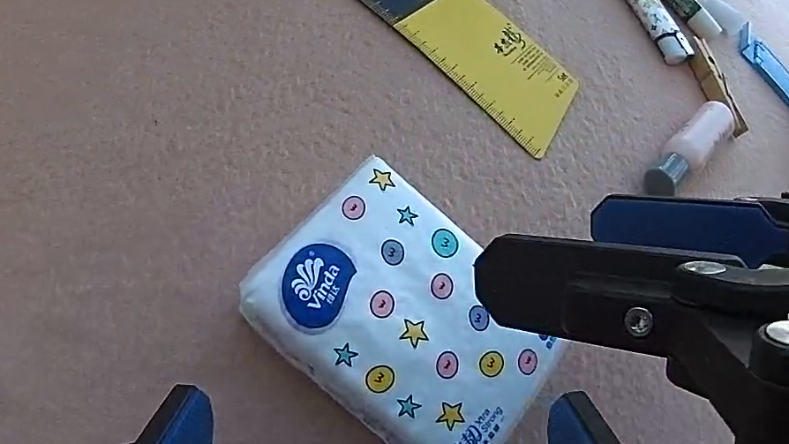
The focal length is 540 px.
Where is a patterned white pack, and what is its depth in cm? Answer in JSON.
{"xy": [365, 296], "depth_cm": 13.0}
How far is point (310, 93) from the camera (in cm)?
17.8
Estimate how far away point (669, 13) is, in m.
0.268
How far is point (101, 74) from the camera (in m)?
0.159
